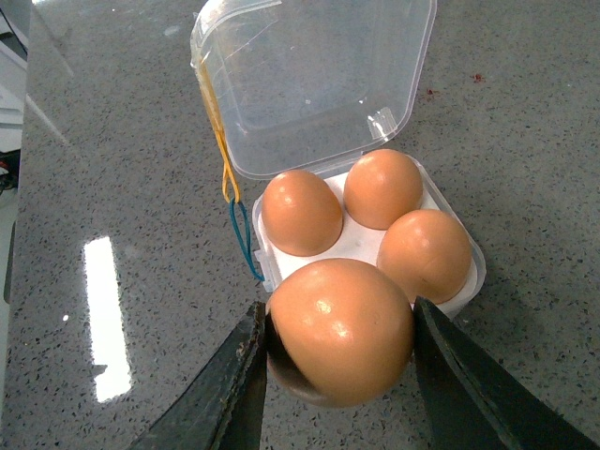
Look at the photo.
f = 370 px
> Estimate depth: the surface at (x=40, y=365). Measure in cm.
21.1
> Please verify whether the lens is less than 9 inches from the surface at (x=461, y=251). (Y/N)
Y
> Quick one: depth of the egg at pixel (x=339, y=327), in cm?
8.8
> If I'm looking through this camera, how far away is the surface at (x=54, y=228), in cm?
26.8
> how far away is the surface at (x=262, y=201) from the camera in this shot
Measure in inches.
7.7
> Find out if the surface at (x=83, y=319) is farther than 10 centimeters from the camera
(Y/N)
Y
